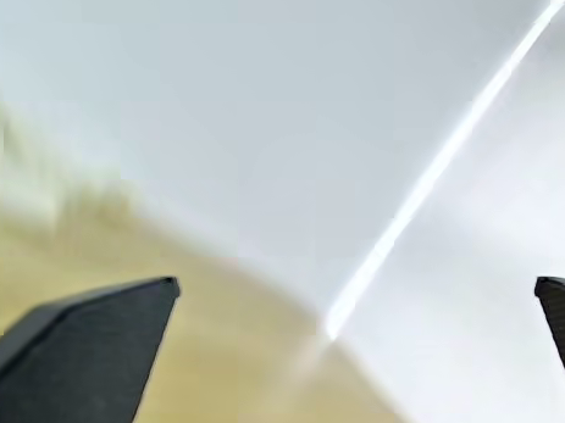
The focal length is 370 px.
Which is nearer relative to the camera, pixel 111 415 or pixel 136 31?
pixel 111 415

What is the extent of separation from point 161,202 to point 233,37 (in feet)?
1.020

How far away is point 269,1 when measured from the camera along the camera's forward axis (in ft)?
2.272

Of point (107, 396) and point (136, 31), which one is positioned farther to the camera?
point (136, 31)

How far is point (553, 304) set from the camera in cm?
8.0

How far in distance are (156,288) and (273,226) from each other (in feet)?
2.327

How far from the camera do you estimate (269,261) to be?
81.4cm

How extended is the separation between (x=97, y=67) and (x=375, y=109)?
1.678 feet

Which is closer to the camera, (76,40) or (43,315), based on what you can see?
(43,315)

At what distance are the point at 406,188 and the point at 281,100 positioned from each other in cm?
36.3

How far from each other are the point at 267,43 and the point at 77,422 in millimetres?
727

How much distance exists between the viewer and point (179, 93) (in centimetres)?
67.4

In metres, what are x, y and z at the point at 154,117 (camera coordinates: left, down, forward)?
(0.209, -0.152, 0.667)

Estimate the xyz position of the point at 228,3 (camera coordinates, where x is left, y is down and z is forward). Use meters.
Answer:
(0.084, -0.338, 0.671)

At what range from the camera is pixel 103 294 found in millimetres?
70

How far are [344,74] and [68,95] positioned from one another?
1.563 feet

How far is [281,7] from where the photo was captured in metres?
0.703

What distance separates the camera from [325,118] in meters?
0.778

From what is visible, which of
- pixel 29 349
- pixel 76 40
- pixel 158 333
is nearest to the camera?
pixel 29 349

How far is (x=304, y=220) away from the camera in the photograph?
0.821 meters

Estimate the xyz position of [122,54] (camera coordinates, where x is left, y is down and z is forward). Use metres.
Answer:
(0.239, -0.234, 0.629)

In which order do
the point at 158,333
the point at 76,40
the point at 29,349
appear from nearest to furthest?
the point at 29,349
the point at 158,333
the point at 76,40

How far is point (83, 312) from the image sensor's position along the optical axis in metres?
0.064
